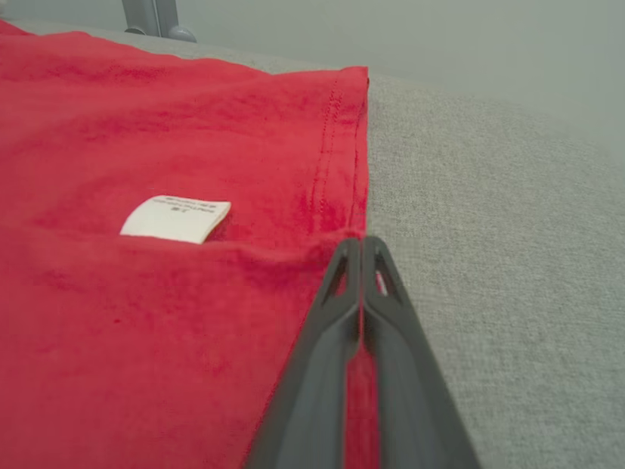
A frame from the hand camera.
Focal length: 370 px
Find the distance between the pale wall at pixel (468, 7) and the camera. [millimeters] Format: JSON
Answer:
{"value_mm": 472}
Find the distance between the spot at (100, 431) and the camera. [millimeters] Format: JSON
Answer:
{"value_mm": 100}
Find the distance between the spot at (423, 196) and the camera. [millimeters] Format: JSON
Answer:
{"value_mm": 181}
Find the distance between the spot at (521, 70) and the camera. [millimeters] Format: JSON
Answer:
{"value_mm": 525}
